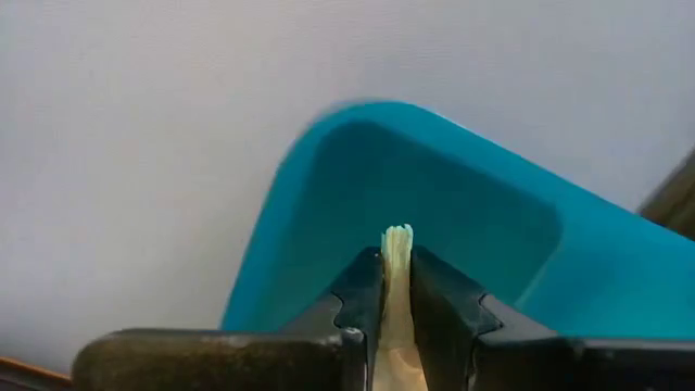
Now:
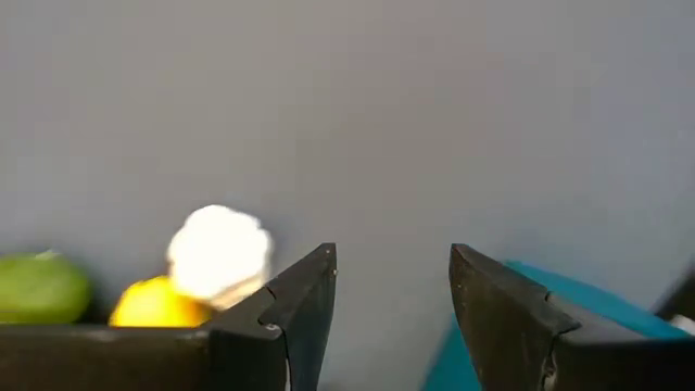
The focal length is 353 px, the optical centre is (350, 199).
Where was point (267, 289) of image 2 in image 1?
on the gripper
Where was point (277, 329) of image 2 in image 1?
on the gripper
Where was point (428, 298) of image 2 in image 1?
[233, 180]
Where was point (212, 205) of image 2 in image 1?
out of view
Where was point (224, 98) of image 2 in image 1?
out of view
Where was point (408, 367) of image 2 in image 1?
[223, 311]
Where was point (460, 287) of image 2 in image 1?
on the gripper
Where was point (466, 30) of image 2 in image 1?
out of view
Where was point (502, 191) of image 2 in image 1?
out of view
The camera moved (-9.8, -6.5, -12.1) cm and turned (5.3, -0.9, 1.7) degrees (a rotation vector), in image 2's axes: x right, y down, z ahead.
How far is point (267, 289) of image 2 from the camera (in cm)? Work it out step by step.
Match in image 1: it moves with the camera, so can't triangulate
Estimated depth ≈ 7.3 cm
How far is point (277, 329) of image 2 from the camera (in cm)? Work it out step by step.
Match in image 1: it moves with the camera, so can't triangulate
Estimated depth ≈ 5.7 cm
